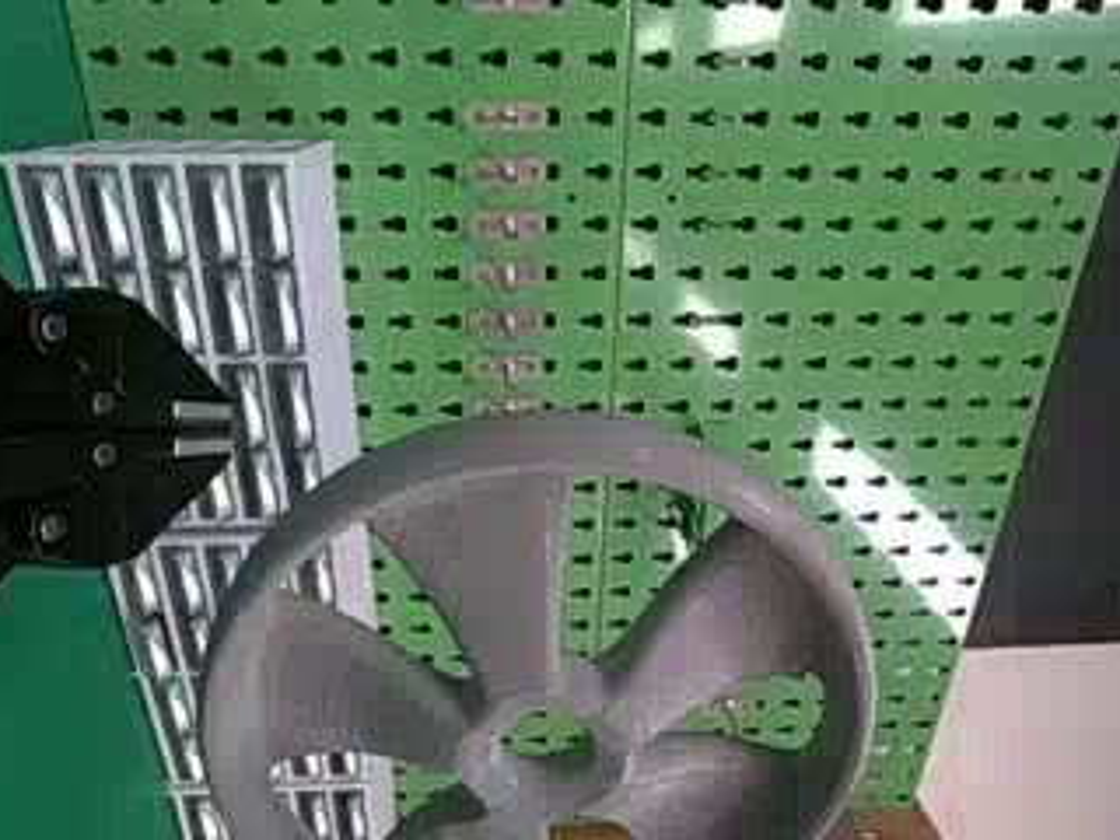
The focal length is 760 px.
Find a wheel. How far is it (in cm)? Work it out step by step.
Pixel: (456, 495)
Opposite edges: (218, 626), (866, 626)
Size in the image = 866 - 218 = 648 px
Actual size ≈ 25.8 cm
Depth = focal length · actual size / size in the image = 760 · 25.8 / 648 = 30.3 cm
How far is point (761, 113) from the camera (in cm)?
72.4
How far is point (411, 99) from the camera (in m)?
0.694
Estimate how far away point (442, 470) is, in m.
0.271
